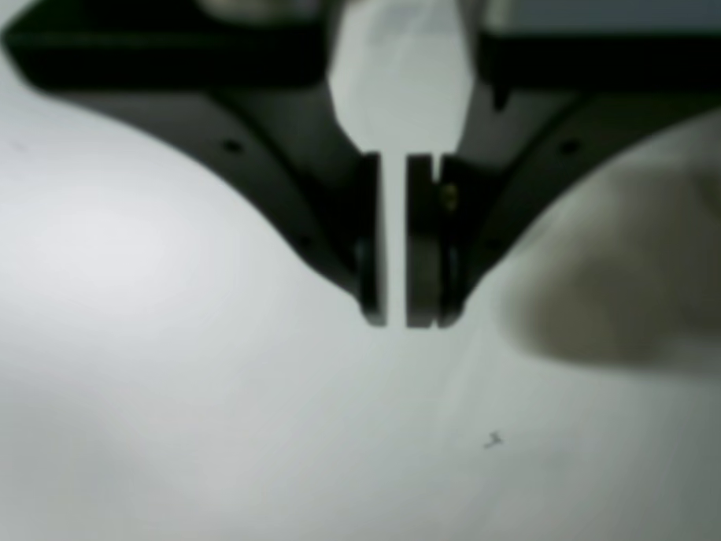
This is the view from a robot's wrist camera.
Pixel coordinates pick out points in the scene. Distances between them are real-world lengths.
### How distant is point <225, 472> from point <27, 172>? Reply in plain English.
The estimated distance from point <225, 472> to point <27, 172> is 15.6 centimetres.

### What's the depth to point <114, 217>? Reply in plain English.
The distance between the lens and point <114, 217> is 19.3 centimetres.

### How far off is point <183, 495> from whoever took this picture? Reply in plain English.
Point <183, 495> appears at a camera distance of 17.5 centimetres.

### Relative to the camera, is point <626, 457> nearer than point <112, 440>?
yes

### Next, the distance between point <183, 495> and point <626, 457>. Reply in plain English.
The Euclidean distance from point <183, 495> to point <626, 457> measures 17.2 centimetres.

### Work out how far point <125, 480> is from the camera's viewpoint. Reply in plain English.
The camera's distance to point <125, 480> comes out to 17.8 centimetres.

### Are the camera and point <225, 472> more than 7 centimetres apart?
yes

